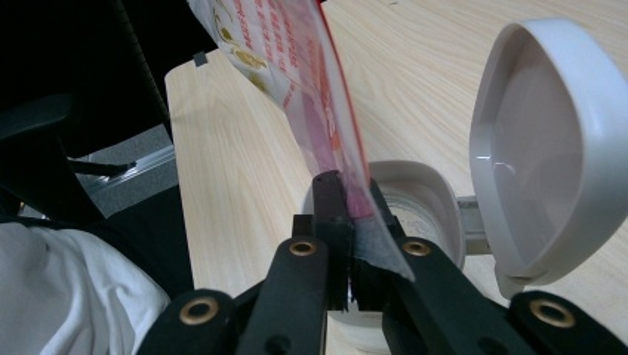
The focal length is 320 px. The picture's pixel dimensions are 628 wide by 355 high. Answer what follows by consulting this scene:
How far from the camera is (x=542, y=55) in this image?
9.9 cm

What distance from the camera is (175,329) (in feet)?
0.17

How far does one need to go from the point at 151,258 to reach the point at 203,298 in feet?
1.25

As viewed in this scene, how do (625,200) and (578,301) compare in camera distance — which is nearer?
(625,200)

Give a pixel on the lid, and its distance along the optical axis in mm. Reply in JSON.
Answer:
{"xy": [544, 148], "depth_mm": 100}

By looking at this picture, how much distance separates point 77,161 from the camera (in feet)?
4.28

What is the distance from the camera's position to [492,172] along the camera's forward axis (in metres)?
0.14

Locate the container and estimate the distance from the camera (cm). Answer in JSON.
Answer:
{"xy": [419, 203], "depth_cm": 17.4}

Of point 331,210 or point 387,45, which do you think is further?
point 387,45

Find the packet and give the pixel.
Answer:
[311,89]

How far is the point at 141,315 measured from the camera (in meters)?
0.31

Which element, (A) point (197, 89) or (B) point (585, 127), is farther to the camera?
(A) point (197, 89)

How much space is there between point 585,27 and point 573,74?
1.292 feet

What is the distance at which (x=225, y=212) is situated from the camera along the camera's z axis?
31.2 cm

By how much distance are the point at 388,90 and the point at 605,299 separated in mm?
260

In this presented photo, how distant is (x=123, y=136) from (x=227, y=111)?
110.5 cm

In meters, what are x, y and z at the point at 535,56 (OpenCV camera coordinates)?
(0.072, -0.040, 0.104)

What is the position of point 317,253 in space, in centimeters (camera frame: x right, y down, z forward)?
(0.1, 1.7, 7.2)

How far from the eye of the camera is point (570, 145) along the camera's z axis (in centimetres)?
8.6

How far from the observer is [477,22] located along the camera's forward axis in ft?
1.33
